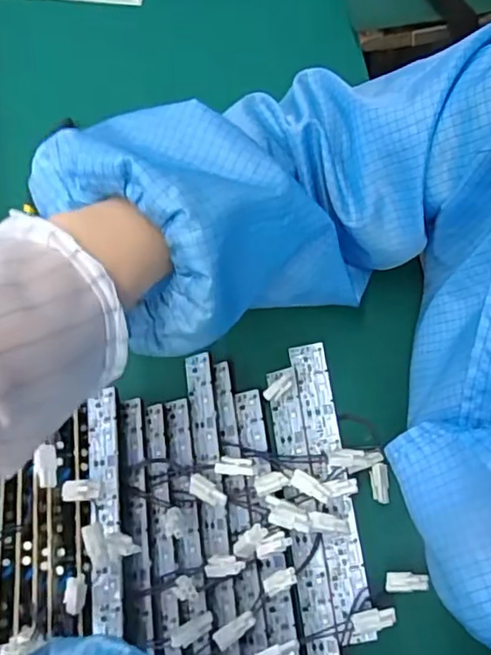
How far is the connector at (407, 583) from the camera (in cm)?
35.8
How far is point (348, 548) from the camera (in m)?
0.380
